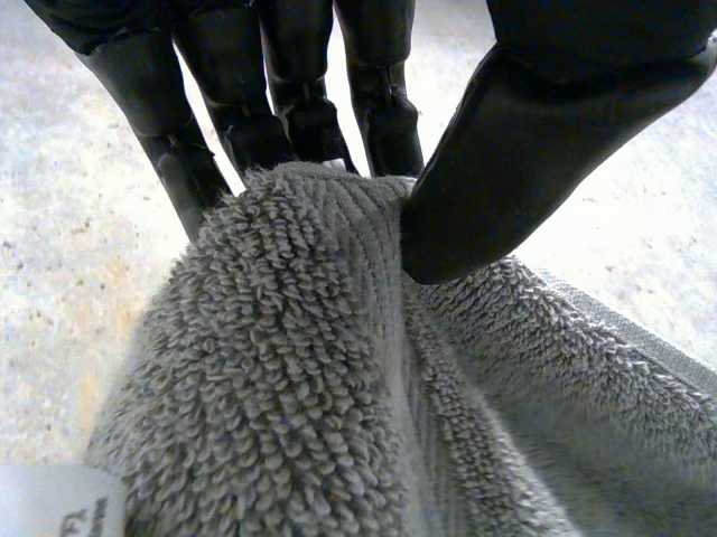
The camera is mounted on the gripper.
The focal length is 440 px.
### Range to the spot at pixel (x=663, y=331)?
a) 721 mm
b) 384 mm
a

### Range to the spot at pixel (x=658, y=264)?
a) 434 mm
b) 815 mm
b

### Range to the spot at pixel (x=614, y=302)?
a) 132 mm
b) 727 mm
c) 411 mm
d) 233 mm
b

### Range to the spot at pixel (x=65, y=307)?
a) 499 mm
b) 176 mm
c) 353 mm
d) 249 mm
a

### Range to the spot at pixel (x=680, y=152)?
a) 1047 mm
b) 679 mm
a

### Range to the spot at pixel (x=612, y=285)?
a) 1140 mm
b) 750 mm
b

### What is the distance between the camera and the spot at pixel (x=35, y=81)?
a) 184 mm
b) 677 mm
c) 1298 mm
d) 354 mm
b

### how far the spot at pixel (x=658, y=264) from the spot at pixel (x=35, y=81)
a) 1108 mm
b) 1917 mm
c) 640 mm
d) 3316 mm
a

